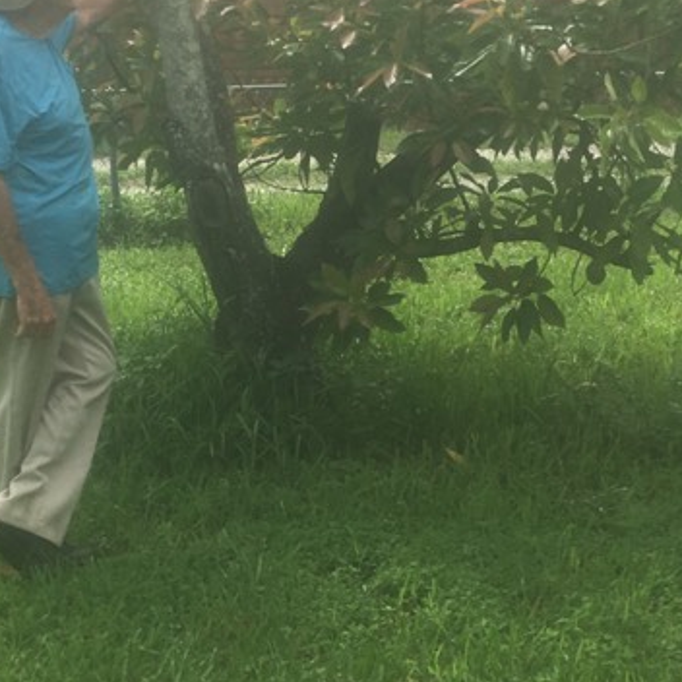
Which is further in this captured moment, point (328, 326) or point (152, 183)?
point (152, 183)

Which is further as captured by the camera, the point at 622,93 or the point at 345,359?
the point at 345,359

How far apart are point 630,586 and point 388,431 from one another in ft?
4.10

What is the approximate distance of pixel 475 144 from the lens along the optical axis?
425 centimetres

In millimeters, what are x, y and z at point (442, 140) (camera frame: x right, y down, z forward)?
(287, -564, 4201)

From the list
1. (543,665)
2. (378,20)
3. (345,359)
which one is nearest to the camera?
(543,665)

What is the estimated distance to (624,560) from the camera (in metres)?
4.03

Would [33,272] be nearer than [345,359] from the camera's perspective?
Yes

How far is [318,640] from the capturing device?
3.69 metres

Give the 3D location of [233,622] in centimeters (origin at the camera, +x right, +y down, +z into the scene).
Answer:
(-27, 71, 375)

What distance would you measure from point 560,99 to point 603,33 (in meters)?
0.21

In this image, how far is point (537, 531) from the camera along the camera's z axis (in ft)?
14.0

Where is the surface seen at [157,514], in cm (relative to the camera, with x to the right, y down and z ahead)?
(-54, 51, 443)

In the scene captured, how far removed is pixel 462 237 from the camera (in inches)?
183

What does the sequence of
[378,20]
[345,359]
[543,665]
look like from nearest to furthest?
[543,665], [378,20], [345,359]

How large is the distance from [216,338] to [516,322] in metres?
1.08

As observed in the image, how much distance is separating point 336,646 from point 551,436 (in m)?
1.47

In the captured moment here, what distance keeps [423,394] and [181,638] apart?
1643 mm

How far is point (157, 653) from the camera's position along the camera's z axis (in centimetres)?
361

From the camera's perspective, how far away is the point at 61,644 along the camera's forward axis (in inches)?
143

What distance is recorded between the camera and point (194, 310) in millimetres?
5472

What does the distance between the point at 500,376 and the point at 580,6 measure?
61.8 inches

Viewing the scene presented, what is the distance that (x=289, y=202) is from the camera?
8785 millimetres
